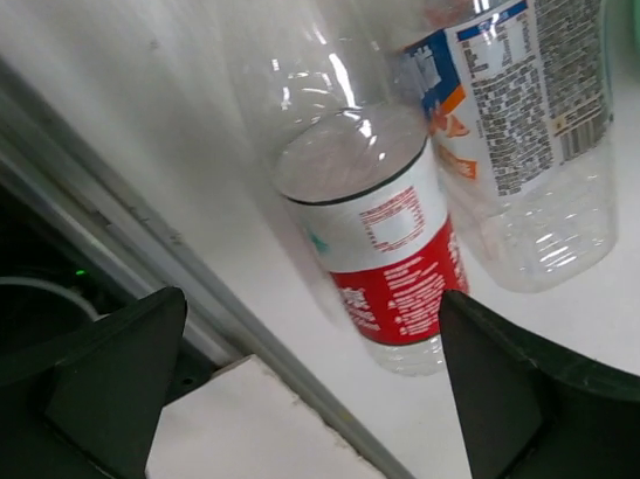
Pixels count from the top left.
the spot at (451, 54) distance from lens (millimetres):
140
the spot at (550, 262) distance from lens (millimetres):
202
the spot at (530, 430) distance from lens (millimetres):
80
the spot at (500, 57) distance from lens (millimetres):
139
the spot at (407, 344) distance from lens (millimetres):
211
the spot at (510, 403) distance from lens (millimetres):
89
